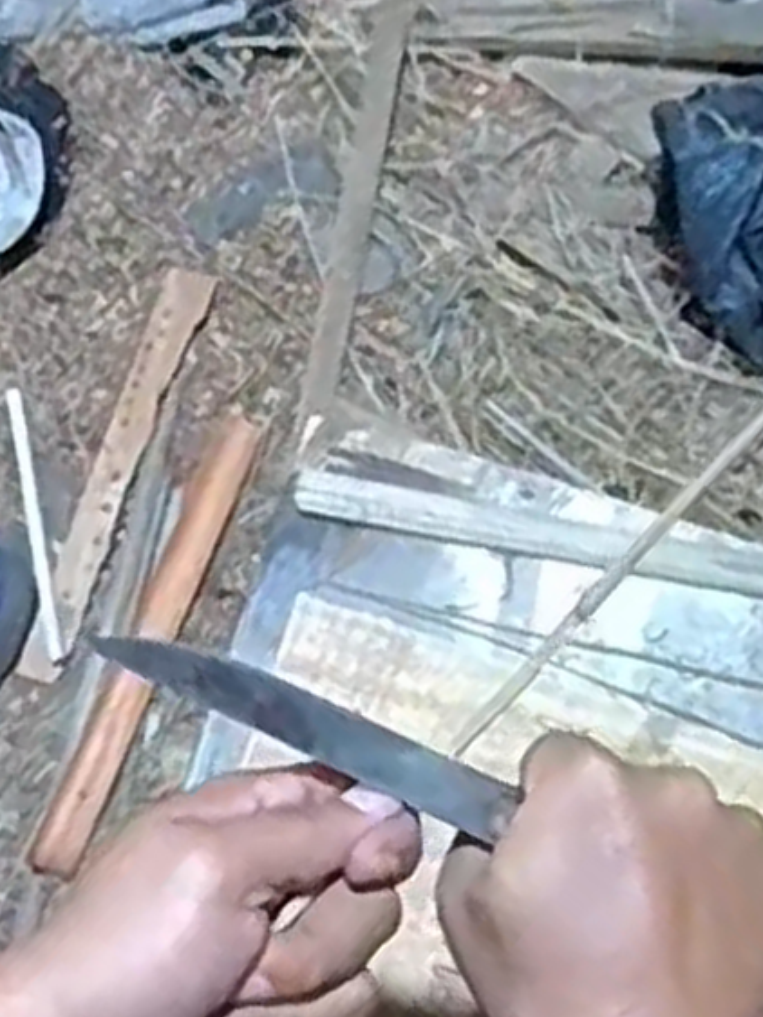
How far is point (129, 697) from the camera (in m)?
0.926
